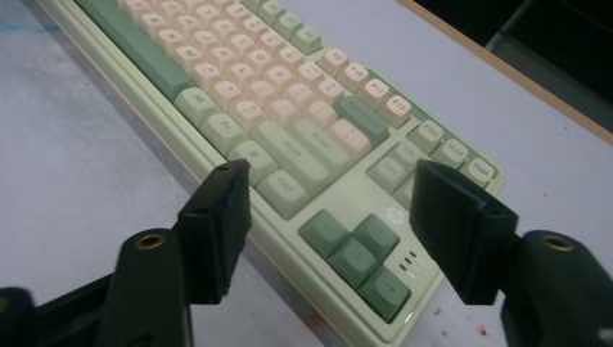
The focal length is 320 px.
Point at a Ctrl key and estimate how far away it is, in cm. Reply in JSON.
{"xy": [279, 190], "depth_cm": 15.4}
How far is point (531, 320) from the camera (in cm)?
5.9
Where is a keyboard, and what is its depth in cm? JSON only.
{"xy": [229, 74], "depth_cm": 19.5}
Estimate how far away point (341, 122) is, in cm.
19.1
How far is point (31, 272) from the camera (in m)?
0.13
